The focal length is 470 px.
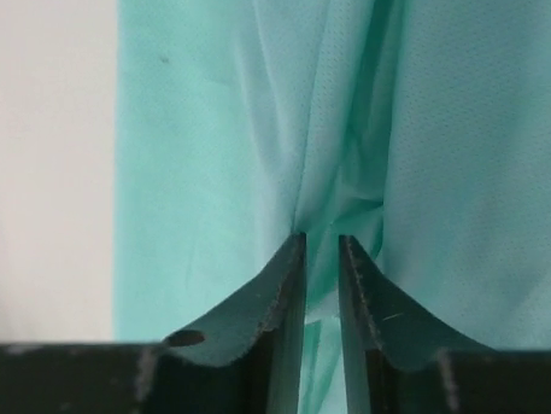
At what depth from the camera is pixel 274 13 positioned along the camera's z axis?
15.6 cm

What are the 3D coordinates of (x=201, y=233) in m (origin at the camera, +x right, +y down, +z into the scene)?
(-0.033, 0.012, 0.217)

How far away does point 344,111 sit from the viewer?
15.5 cm

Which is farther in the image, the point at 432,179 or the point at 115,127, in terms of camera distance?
the point at 115,127

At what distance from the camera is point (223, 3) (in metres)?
0.17

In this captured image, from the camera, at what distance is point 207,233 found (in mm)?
215

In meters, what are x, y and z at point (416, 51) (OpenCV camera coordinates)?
(0.043, -0.047, 0.143)

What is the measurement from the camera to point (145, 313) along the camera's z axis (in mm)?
244

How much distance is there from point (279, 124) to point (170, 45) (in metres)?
0.06

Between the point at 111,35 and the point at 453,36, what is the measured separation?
0.14m

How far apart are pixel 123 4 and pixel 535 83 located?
152mm

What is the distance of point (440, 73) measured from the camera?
0.465ft

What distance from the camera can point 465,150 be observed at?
14.6 centimetres

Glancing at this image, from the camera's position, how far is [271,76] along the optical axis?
0.543 feet

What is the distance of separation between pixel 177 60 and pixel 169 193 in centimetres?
5.8

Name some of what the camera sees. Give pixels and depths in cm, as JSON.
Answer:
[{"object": "shirt", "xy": [508, 122], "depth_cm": 13.9}]

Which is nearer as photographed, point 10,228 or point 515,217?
point 515,217

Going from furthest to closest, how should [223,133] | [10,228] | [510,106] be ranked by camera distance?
[10,228] → [223,133] → [510,106]
